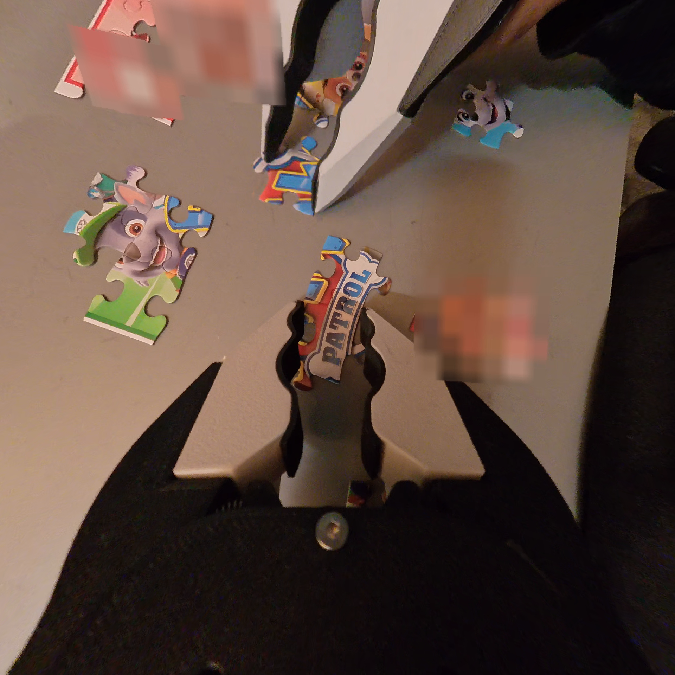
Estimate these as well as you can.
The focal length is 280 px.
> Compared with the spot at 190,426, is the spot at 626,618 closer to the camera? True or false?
false
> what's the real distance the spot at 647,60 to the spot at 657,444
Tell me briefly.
approx 21.6 cm
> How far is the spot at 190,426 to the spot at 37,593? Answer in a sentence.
That's roughly 13.5 cm.
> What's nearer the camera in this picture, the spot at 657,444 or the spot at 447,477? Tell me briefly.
The spot at 447,477.
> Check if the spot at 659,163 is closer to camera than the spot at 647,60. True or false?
false
